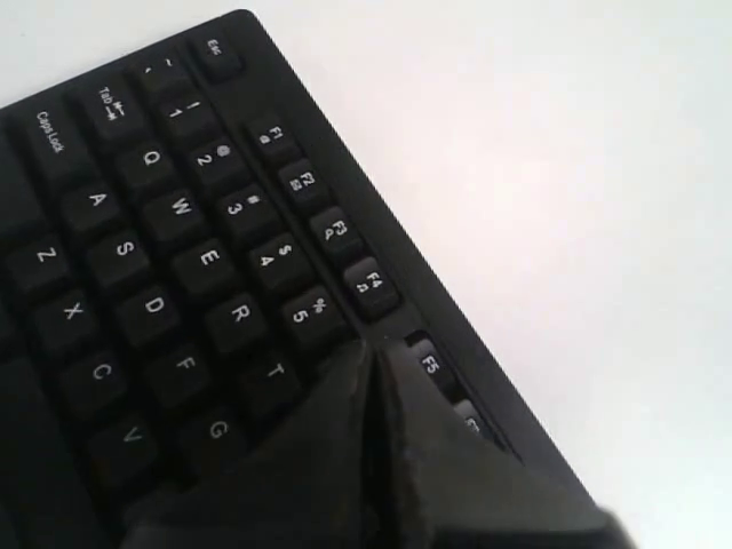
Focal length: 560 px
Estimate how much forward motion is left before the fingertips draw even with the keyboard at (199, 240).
The keyboard at (199, 240): 57 mm.
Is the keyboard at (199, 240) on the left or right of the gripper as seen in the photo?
Left, as far as I can tell.
